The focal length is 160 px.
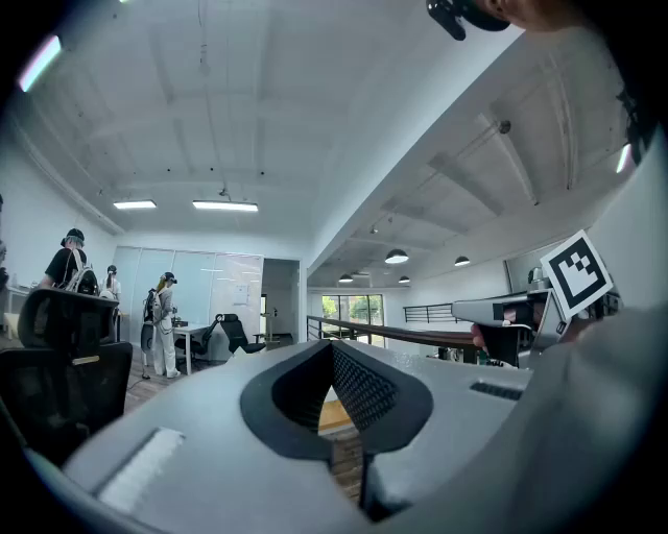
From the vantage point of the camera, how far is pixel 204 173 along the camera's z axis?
2.391 metres

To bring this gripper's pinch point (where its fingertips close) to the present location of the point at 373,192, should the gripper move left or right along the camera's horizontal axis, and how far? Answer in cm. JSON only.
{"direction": "right", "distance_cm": 37.3}

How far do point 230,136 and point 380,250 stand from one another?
590.8 centimetres

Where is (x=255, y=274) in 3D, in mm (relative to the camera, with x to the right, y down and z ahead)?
(-1720, 262, 3346)

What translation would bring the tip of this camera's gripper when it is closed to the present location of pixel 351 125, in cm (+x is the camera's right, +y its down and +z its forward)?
(29.0, -209.4, 175.5)

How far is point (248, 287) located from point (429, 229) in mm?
5552

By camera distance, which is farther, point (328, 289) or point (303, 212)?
point (328, 289)

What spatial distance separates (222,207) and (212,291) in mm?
1823

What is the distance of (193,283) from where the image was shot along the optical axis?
276.3 centimetres

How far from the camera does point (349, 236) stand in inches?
85.39

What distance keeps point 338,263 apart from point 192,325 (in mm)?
5731

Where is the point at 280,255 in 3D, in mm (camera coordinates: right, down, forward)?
(-1221, -200, 3659)

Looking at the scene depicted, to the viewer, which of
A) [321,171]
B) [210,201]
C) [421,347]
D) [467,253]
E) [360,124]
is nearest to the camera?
[360,124]

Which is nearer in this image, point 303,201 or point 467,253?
point 303,201

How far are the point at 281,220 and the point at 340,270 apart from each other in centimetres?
388.0

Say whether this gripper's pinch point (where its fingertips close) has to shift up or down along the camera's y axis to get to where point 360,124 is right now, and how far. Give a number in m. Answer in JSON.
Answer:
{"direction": "up", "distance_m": 1.835}

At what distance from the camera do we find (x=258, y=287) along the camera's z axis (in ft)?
10.825

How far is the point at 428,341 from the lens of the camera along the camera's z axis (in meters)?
0.761

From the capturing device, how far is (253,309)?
3.131 m

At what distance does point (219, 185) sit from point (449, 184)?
5.012 meters

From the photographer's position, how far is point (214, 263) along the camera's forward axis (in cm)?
305.5

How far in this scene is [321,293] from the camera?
6.846 m

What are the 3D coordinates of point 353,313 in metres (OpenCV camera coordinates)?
(1.086, 2.456, 7.400)

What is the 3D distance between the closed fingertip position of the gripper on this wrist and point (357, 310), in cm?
783.9

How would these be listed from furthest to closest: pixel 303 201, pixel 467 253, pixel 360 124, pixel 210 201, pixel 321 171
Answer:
pixel 467 253 > pixel 303 201 > pixel 321 171 > pixel 210 201 > pixel 360 124

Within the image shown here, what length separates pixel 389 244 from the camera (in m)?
5.218

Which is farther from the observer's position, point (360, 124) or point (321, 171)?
point (321, 171)
